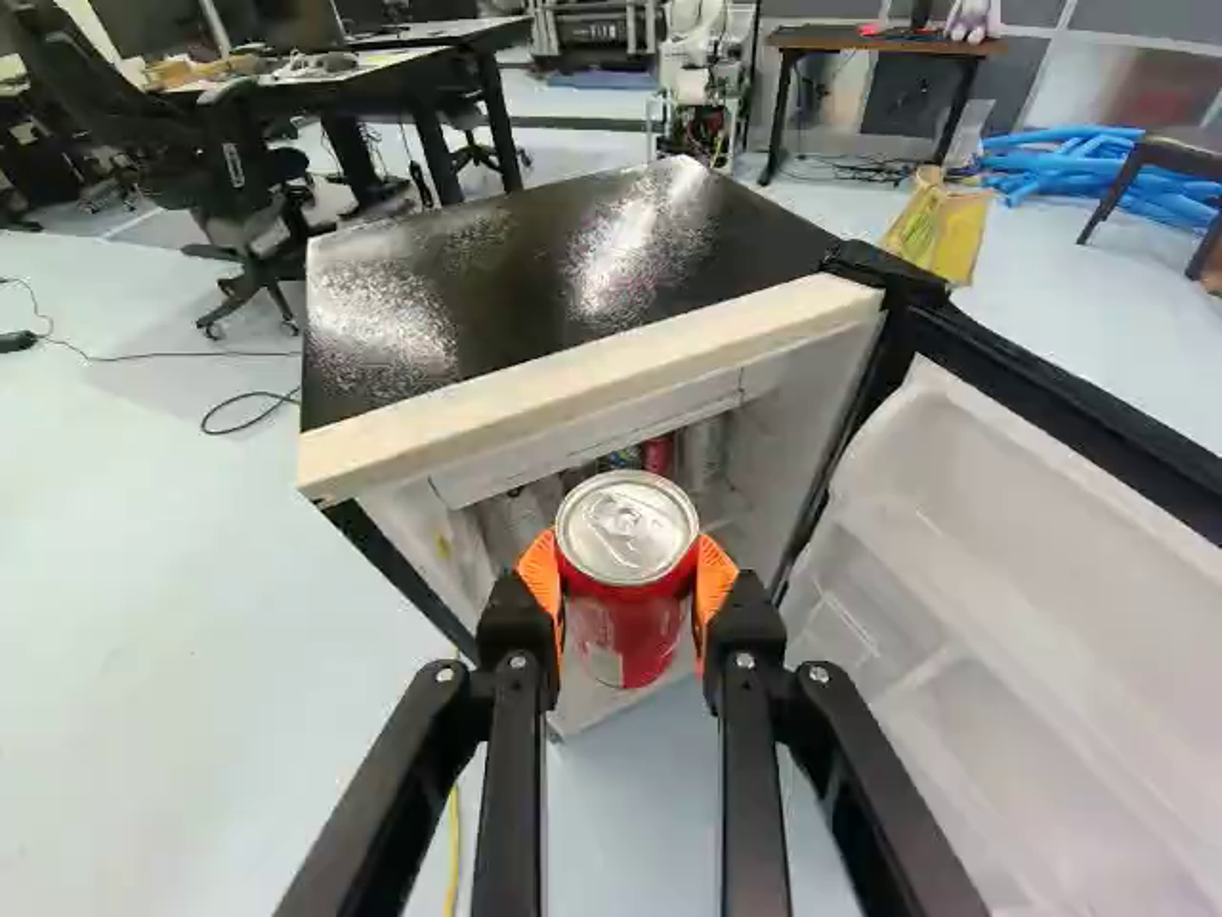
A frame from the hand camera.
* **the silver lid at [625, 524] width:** 0.053 metres
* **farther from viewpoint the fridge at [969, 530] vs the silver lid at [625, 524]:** the fridge
